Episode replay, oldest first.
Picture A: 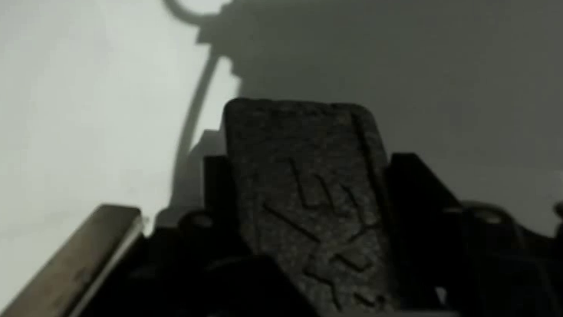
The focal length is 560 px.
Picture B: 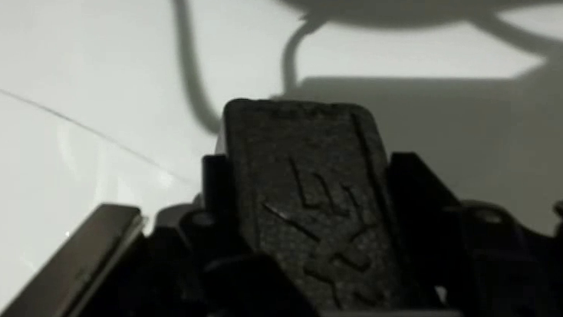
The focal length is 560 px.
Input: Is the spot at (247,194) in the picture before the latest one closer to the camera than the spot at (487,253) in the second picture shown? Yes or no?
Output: No.
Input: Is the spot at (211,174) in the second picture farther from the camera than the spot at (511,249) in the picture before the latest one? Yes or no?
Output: Yes.
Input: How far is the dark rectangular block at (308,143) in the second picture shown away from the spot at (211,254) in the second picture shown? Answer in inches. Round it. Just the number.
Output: 3
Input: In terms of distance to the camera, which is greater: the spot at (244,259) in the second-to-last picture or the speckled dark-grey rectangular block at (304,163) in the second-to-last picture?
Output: speckled dark-grey rectangular block at (304,163) in the second-to-last picture
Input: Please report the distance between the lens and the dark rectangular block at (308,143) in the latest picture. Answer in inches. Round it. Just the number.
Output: 7
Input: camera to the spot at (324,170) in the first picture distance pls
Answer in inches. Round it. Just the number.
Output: 6
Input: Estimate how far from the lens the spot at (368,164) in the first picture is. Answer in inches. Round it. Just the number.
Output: 7
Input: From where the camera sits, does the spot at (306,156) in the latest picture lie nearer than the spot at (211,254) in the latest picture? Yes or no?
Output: No.
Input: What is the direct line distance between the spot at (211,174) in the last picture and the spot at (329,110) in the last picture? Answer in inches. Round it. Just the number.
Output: 2
